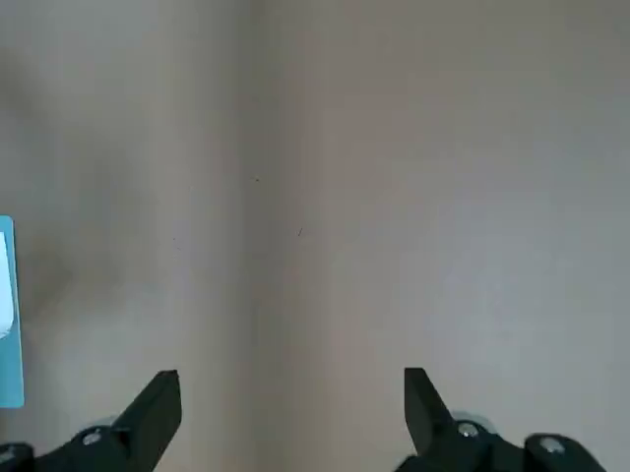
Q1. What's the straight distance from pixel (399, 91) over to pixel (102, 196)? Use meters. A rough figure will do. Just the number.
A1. 0.47

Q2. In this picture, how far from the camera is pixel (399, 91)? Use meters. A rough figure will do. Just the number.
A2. 0.55

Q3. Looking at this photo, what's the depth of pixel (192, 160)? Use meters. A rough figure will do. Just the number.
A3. 0.56

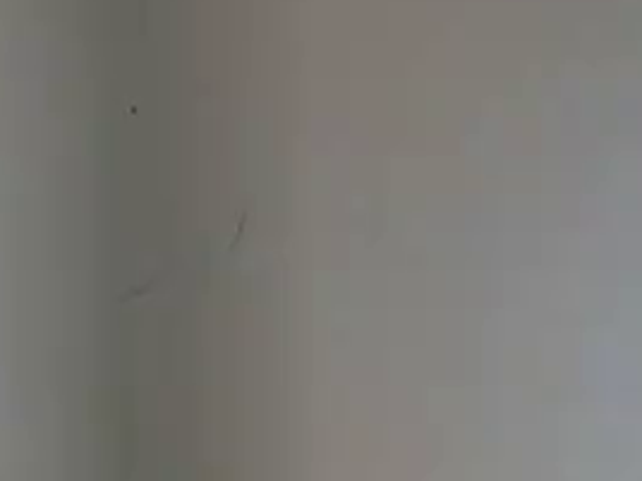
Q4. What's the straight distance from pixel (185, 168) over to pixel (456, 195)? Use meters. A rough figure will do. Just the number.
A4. 0.17

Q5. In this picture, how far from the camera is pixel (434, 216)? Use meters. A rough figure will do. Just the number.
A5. 0.58

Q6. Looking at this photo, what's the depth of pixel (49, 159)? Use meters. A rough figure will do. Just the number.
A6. 0.56

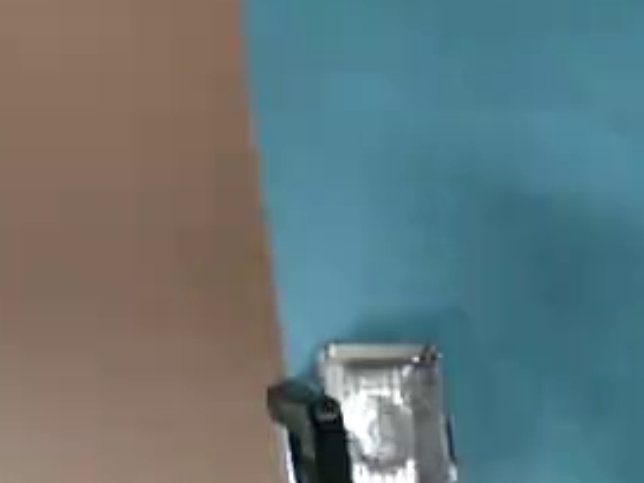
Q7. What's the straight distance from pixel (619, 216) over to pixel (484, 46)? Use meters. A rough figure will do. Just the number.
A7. 0.04

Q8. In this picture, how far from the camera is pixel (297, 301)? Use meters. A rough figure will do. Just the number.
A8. 0.20

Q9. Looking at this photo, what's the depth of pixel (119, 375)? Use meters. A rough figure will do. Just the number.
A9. 0.31

